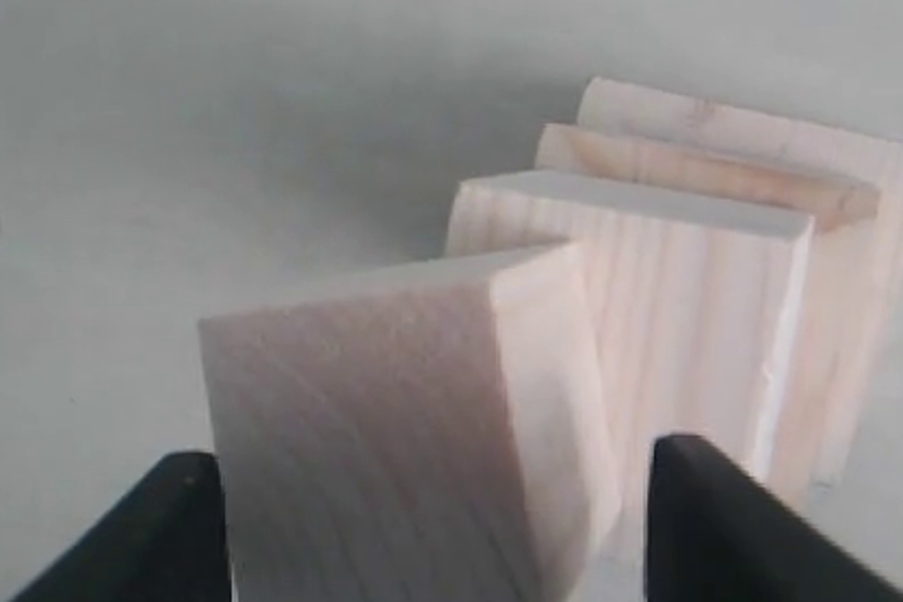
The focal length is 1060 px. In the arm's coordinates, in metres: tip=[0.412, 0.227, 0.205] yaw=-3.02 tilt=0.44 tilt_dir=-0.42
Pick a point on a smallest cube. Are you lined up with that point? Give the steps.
Smallest cube: pixel (408, 414)
Spot straight below the gripper: (429, 527)
Error right in the image ≈ -0.002 m
Error up in the image ≈ 0.013 m
Image right, in the arm's axes = (cos(yaw), sin(yaw)) = (cos(-3.02), sin(-3.02)) = (-0.993, -0.121)
Image up, in the arm's axes = (-sin(yaw), cos(yaw)) = (0.121, -0.993)
Move = error right × image right + error up × image up = -0.002 × (-0.993, -0.121) + 0.013 × (0.121, -0.993) = (0.004, -0.013) m
Target = tip + move = (0.412, 0.227) + (0.004, -0.013) = (0.416, 0.214) m
Length of the move = √(0.004² + (-0.013)²) = 0.014 m
Lined up (within 0.02 m)? 0.014 < 0.02, so yes
